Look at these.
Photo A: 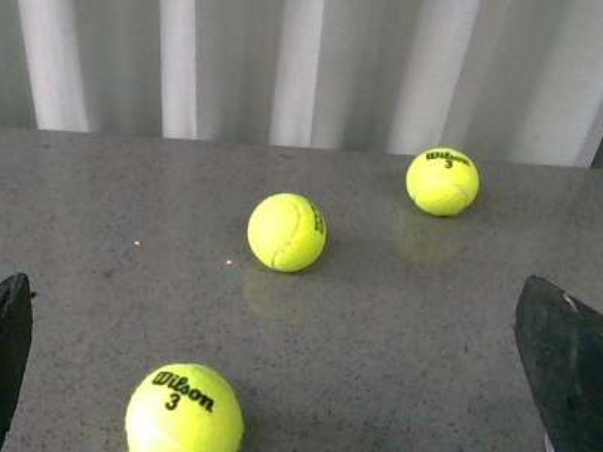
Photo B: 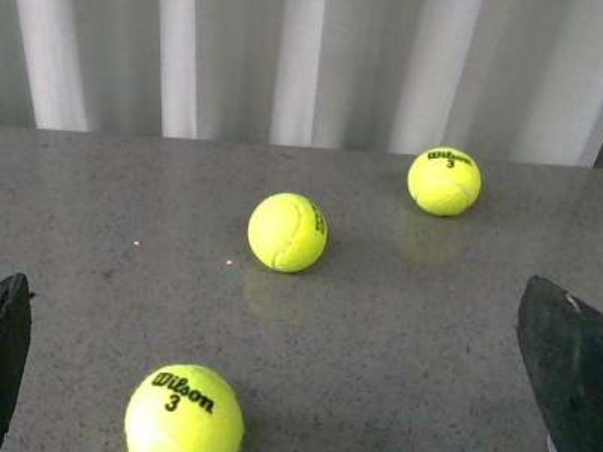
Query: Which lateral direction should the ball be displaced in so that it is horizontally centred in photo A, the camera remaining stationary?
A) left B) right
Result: B
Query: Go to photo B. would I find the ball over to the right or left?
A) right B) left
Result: B
